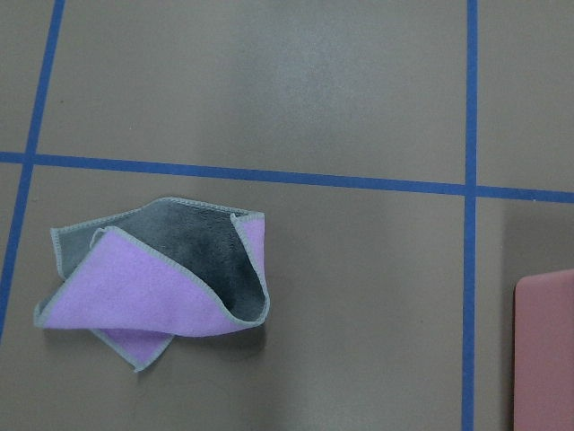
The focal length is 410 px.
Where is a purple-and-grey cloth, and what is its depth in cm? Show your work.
Position in the image: (162, 269)
Edges: (132, 211), (169, 342)
Size in the image = √((169 - 132)² + (342 - 211)²) = 136 px
True size ≈ 11.6 cm
Depth = focal length · true size / size in the image = 410 · 11.6 / 136 = 35.0 cm
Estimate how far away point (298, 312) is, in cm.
35.8
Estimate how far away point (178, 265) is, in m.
0.318
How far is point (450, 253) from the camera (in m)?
0.364
